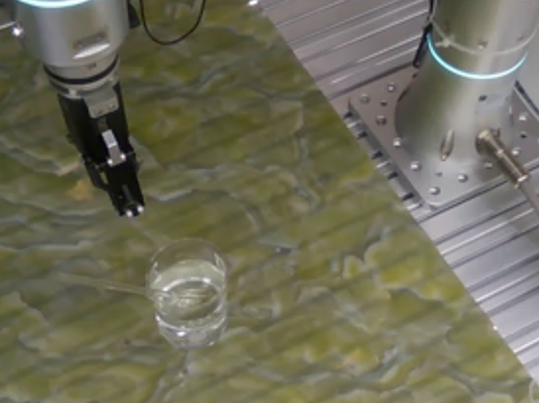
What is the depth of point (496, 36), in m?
1.054
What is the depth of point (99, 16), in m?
0.743
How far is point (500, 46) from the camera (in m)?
1.069
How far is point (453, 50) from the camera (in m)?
1.094
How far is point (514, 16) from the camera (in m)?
1.031
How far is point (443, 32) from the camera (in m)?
1.090
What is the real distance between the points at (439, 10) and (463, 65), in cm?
7.3
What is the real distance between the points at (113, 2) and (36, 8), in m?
0.062
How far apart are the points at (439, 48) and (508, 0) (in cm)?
12.2
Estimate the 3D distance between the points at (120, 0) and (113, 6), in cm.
1.5
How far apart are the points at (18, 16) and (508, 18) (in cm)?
56.5
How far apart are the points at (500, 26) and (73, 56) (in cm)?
52.3
